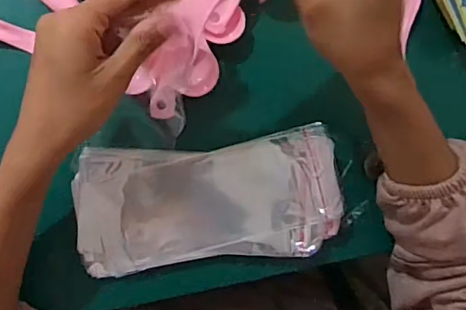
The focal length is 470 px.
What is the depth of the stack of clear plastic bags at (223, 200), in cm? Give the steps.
Endpoints: (75, 215), (340, 187)
Actual size ≈ 20.1 cm
Apparent size = √((340 - 75)² + (215 - 187)²) = 266 px
Distance = focal length × actual size / apparent size = 470 × 20.1 / 266 = 35.5 cm
